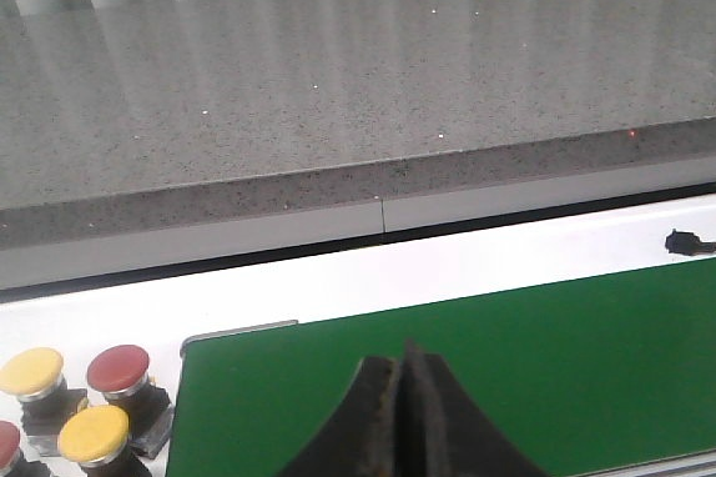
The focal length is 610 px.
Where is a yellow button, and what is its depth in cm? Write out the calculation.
Position in the image: (95, 431)
Opposite edges: (59, 434), (126, 434)
Size in the image = 126 - 59 = 67 px
Physical size ≈ 3.8 cm
Distance from the camera = focal length × physical size / size in the image = 610 × 3.8 / 67 = 34.6 cm
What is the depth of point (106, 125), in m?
0.634
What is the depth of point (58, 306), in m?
0.559
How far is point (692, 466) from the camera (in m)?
0.329
